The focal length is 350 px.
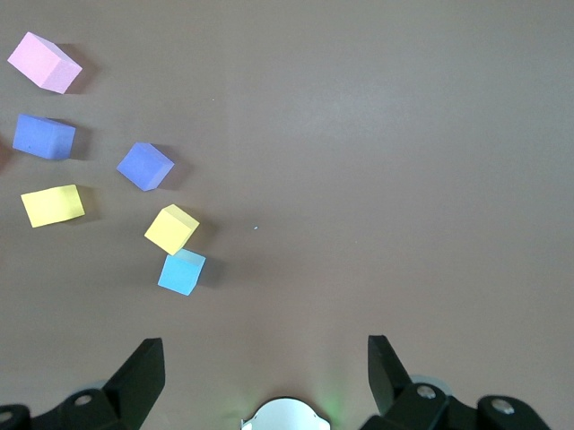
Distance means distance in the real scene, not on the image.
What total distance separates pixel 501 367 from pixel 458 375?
91 millimetres

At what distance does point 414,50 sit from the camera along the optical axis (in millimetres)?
608

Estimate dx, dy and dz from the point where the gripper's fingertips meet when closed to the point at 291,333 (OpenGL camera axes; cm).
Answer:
(1.6, -18.0, -54.4)

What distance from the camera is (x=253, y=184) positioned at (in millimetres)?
652

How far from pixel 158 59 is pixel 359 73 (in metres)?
0.36

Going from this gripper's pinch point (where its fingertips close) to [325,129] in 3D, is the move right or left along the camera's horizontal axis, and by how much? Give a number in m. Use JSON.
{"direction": "right", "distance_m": 0.076}

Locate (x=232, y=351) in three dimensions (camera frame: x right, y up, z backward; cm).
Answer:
(-11.7, -28.0, -71.5)

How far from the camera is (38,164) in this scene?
0.65 m

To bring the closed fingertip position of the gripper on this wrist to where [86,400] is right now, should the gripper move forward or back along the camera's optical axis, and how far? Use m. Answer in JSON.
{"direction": "back", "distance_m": 0.062}

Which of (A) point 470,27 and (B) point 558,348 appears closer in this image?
(A) point 470,27

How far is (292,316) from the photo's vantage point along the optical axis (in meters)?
0.70

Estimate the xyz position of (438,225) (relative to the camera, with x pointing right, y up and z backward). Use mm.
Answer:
(287, -17, -666)

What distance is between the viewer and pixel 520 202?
0.66 m

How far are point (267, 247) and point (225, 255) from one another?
0.276 ft

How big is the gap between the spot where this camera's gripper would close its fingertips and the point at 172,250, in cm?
49.3

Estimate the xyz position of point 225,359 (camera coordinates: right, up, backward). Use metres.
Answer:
(-0.132, -0.298, -0.719)

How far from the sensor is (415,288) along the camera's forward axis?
69.0 centimetres

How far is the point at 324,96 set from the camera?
24.50 inches

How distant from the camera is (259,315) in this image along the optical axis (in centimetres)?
70.1

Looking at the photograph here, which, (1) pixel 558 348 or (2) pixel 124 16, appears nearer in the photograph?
(2) pixel 124 16

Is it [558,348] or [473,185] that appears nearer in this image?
[473,185]

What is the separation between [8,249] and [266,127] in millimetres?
558

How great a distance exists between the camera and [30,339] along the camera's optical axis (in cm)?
70.9

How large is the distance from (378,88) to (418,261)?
0.34 meters

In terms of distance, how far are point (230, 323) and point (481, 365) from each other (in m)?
0.53
